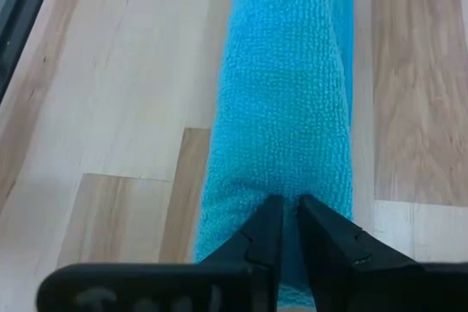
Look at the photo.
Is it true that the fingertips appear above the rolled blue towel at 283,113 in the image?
no
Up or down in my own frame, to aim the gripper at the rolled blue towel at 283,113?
up
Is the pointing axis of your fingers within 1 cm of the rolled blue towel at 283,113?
no
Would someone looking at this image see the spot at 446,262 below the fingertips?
yes
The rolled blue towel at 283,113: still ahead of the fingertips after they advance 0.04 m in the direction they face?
no
